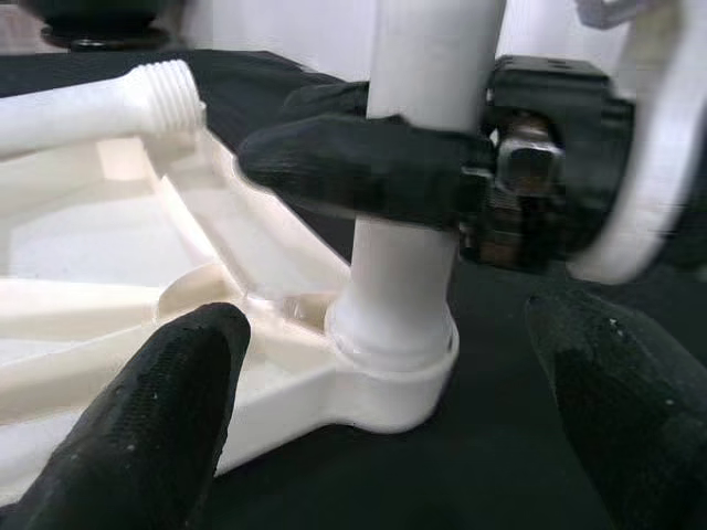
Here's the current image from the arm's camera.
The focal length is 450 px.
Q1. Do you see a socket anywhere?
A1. Yes

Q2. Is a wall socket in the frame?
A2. No

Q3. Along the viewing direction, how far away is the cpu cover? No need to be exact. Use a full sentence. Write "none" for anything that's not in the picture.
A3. none

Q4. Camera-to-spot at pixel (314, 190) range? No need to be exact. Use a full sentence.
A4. From the viewpoint of this photo, the spot at pixel (314, 190) is 10 cm away.

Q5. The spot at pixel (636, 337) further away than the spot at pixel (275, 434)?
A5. No

